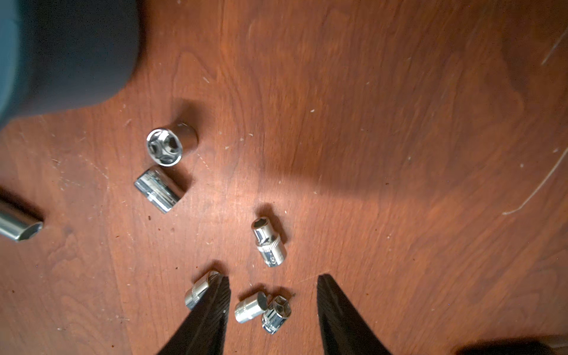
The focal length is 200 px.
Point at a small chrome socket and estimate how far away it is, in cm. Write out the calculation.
Location: (279, 311)
Opposite edges: (268, 308), (284, 322)
Size in the image = √((284 - 268)² + (322 - 308)²) = 21 px
Real size ≈ 1.5 cm
Depth = focal length × real size / size in the image = 200 × 1.5 / 21 = 14.3 cm
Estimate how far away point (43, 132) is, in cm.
12.6
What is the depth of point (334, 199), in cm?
13.0
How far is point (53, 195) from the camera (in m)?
0.142
